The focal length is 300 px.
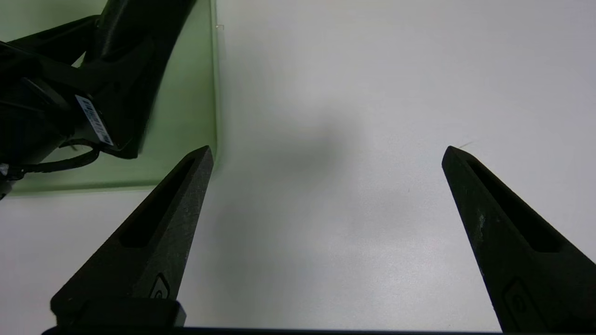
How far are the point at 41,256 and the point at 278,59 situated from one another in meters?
0.276

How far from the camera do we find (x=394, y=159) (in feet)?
0.823

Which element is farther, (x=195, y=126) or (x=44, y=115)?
(x=195, y=126)

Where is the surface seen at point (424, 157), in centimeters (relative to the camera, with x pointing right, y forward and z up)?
(10.2, 24.9, 0.9)

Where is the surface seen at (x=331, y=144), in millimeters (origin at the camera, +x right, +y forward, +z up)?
(26, 255, 21)

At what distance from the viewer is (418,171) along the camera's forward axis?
0.818ft

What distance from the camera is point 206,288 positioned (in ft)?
0.852

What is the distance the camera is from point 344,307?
0.823 feet

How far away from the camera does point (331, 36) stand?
25.7 centimetres

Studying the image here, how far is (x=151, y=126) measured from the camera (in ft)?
0.866

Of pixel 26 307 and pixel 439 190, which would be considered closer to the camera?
pixel 439 190

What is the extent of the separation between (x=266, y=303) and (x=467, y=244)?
0.570ft

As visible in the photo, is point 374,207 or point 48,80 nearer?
point 48,80

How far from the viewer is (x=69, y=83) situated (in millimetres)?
178

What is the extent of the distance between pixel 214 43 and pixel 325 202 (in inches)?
6.56

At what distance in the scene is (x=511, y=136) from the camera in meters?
0.245

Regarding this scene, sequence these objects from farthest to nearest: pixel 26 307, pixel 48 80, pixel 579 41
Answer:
pixel 26 307 → pixel 579 41 → pixel 48 80

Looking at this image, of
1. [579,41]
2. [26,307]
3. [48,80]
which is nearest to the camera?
[48,80]

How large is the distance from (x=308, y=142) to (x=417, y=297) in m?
0.156

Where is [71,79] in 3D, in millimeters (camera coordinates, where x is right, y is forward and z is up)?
(-138, 180, 54)

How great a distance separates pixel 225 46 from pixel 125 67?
0.084 meters

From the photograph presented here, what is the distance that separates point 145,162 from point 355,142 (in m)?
0.182

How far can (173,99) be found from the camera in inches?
10.36
